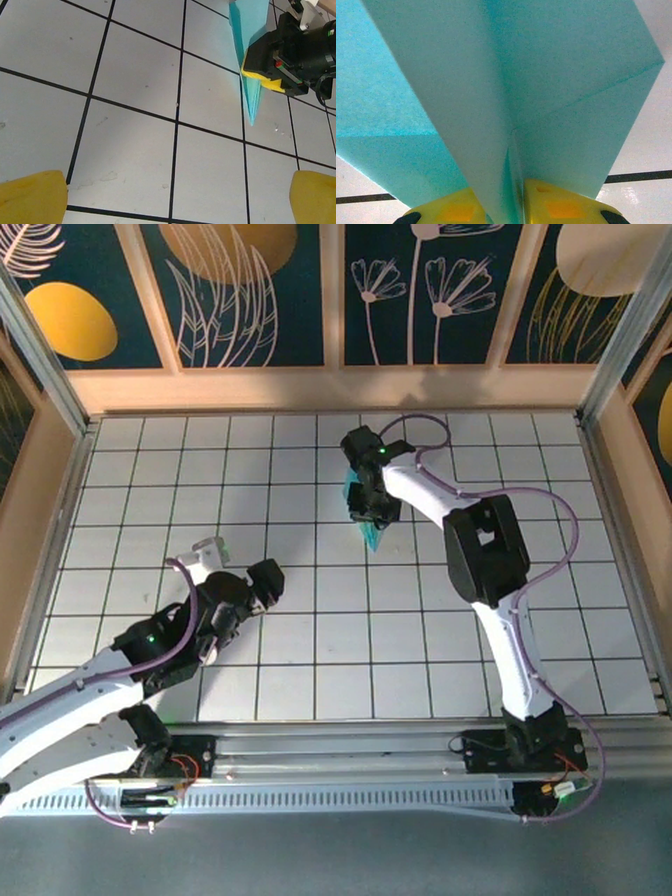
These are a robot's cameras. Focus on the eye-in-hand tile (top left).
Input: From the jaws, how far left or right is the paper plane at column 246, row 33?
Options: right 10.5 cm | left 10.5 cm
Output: right 10.5 cm
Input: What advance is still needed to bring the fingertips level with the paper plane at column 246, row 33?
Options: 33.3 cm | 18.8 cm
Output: 33.3 cm
